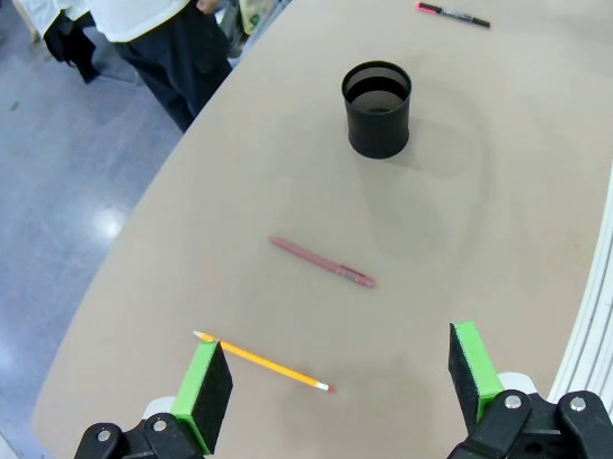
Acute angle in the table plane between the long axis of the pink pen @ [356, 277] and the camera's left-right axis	29°
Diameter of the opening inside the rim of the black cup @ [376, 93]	7.7 centimetres
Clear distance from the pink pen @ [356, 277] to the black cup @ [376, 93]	14.2 centimetres
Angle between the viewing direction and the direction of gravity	23°
